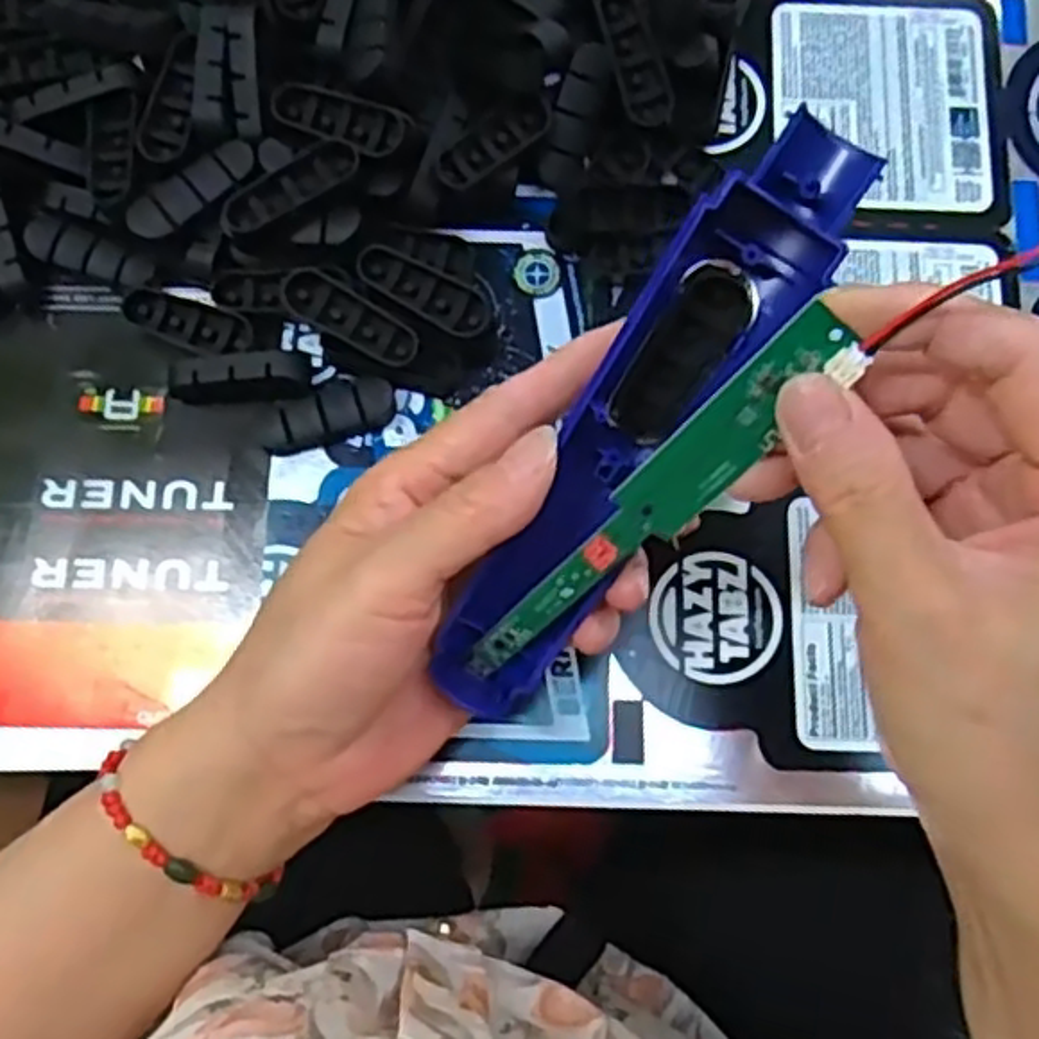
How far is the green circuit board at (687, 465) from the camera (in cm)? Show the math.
Opposite edges: (473, 673), (843, 323)
True size ≈ 12.9 cm
Size in pixels = √((843 - 473)² + (673 - 323)²) = 509 px
Focal length ≈ 1000 px
Distance = focal length · true size / size in pixels = 1000 · 12.9 / 509 = 25.3 cm
